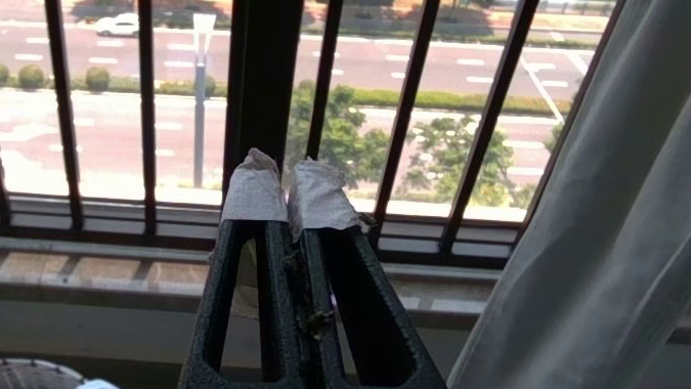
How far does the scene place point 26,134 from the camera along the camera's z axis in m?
1.03

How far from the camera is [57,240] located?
1111 millimetres

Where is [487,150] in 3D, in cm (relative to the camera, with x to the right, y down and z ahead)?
(22.4, -7.1, 113.4)

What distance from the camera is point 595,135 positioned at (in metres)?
0.61

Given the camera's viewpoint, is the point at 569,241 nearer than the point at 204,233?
Yes

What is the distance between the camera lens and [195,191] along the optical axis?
46.12 inches

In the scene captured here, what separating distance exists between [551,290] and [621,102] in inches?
8.04

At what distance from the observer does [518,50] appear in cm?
98.9

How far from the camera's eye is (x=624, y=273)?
577 mm

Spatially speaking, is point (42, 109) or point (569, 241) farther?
point (42, 109)

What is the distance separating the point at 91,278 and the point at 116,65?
0.37 meters

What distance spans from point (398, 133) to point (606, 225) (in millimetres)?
463

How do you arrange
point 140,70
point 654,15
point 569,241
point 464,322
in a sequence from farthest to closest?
point 464,322, point 140,70, point 569,241, point 654,15

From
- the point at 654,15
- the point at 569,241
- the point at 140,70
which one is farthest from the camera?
the point at 140,70

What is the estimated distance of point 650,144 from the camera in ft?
1.90

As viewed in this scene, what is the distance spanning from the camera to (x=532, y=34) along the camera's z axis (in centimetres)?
100.1

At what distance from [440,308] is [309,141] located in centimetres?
36.1

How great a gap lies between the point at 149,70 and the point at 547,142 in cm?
64.4

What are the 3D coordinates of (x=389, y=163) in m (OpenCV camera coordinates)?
(0.065, -0.050, 1.087)

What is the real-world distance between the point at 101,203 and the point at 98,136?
0.440 feet

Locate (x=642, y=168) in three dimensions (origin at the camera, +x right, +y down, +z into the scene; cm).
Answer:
(23.8, -2.1, 59.0)

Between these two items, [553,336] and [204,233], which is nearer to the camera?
[553,336]

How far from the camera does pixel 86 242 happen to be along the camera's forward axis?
3.673 ft
